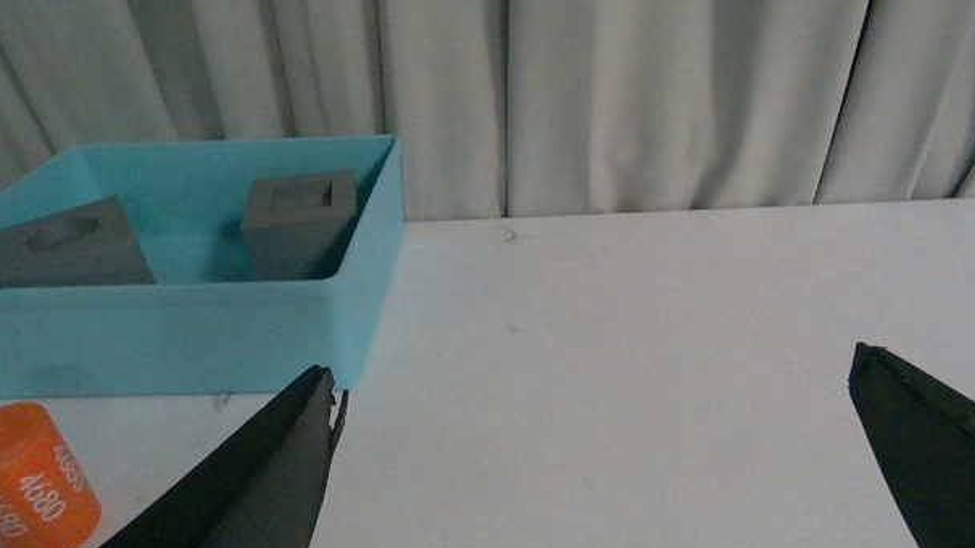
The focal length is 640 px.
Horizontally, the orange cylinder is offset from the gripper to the left.
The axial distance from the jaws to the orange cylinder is 14.4 cm.
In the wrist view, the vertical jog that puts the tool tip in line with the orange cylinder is 23.5 cm down.
